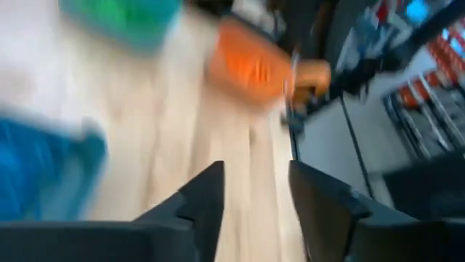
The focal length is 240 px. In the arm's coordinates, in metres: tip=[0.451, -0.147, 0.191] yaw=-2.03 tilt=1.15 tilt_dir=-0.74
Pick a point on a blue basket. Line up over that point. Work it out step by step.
Blue basket: pixel (51, 162)
Spot straight below the gripper: (149, 259)
Gap right in the picture ≈ -0.109 m
Gap up in the picture ≈ 0.058 m
Picture right, in the arm's axes = (cos(yaw), sin(yaw)) = (cos(-2.03), sin(-2.03)) = (-0.443, -0.896)
Picture up, in the arm's axes = (-sin(yaw), cos(yaw)) = (0.896, -0.443)
Move = gap right × picture right + gap up × picture up = -0.109 × (-0.443, -0.896) + 0.058 × (0.896, -0.443) = (0.100, 0.072) m
Target = tip + move = (0.451, -0.147) + (0.100, 0.072) = (0.551, -0.075) m
Distance to move = √(0.100² + 0.072²) = 0.123 m
Lined up to begin with (within 0.02 m)? 0.123 ≥ 0.02, so no
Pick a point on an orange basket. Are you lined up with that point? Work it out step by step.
Orange basket: pixel (249, 68)
Spot straight below the gripper: (149, 259)
Gap right in the picture ≈ 0.099 m
Gap up in the picture ≈ 0.332 m
Picture right, in the arm's axes = (cos(yaw), sin(yaw)) = (cos(-2.03), sin(-2.03)) = (-0.443, -0.896)
Picture up, in the arm's axes = (-sin(yaw), cos(yaw)) = (0.896, -0.443)
Move = gap right × picture right + gap up × picture up = 0.099 × (-0.443, -0.896) + 0.332 × (0.896, -0.443) = (0.254, -0.236) m
Target = tip + move = (0.451, -0.147) + (0.254, -0.236) = (0.705, -0.383) m
Distance to move = √(0.254² + (-0.236)²) = 0.347 m
Lined up (within 0.02 m)? 0.347 ≥ 0.02, so no
